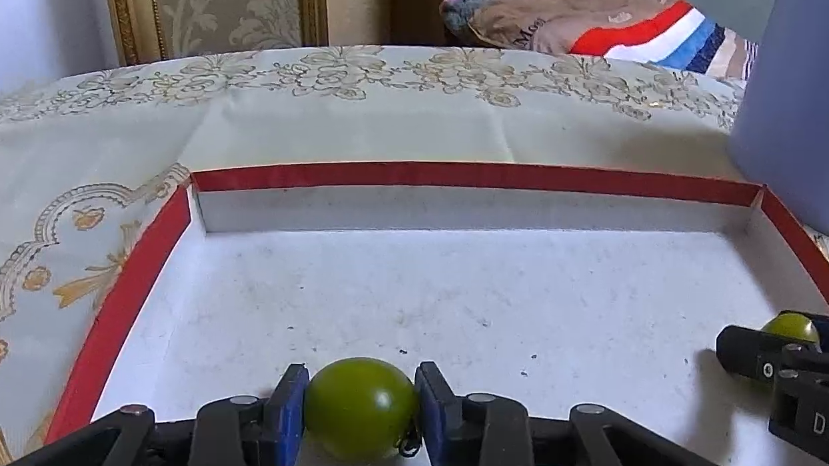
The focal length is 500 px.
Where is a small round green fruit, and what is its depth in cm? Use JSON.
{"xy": [361, 417], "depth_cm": 12.4}
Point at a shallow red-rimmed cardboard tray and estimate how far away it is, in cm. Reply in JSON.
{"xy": [126, 307], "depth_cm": 16.7}
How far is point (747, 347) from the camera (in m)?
0.148
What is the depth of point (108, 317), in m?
0.157
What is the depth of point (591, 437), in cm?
8.2
